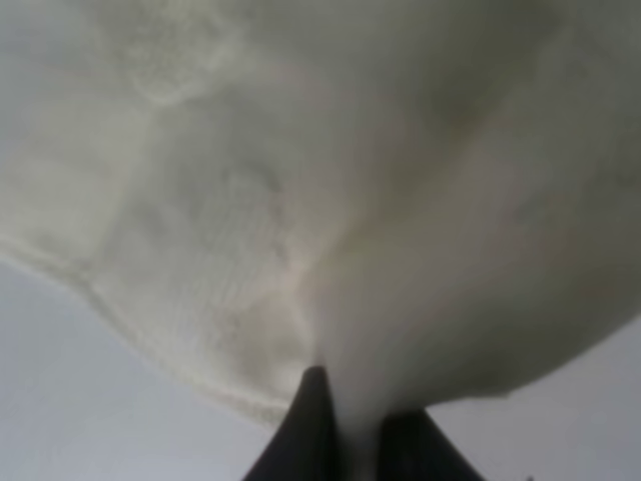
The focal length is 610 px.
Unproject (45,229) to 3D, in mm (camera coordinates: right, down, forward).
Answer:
(-70, -2, 157)

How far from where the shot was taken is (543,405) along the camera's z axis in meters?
0.158

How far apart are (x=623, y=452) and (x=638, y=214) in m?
0.063

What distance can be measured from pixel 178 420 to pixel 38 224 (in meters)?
0.063

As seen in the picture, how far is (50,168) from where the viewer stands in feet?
0.502

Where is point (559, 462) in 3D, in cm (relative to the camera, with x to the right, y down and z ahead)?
(6.3, 5.9, 16.1)

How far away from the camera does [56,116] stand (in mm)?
149

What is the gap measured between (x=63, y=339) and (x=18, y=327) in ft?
0.040

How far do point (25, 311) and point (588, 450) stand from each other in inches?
5.96

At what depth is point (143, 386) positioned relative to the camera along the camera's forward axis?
16.3 cm

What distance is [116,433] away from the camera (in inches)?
6.48

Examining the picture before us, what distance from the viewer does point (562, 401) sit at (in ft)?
0.516

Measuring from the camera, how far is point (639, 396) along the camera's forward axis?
15.5 cm

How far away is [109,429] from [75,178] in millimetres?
67

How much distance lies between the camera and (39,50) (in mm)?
144

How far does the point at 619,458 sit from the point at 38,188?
16.3cm

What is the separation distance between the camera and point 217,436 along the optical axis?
166 millimetres

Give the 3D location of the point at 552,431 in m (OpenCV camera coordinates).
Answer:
(0.060, 0.050, 0.159)
